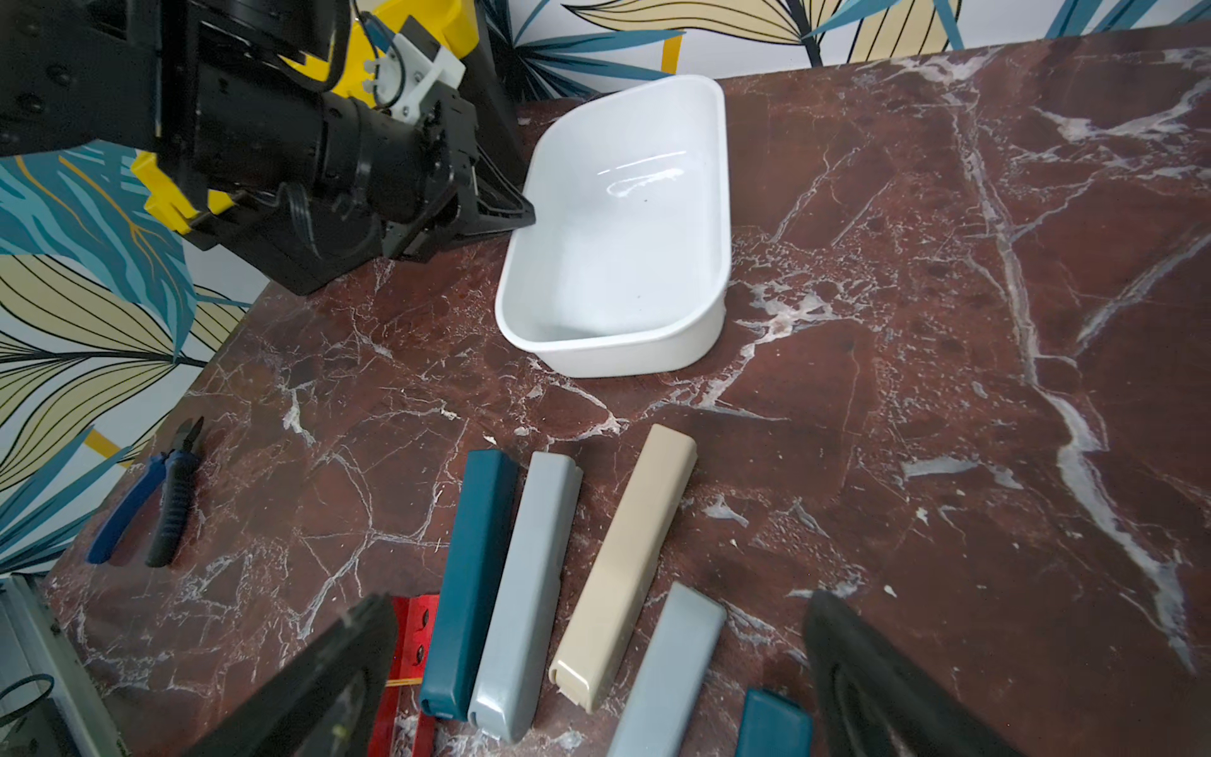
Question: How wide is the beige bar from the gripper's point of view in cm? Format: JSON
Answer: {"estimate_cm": 3.1}

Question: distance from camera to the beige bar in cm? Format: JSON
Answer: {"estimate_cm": 21.9}

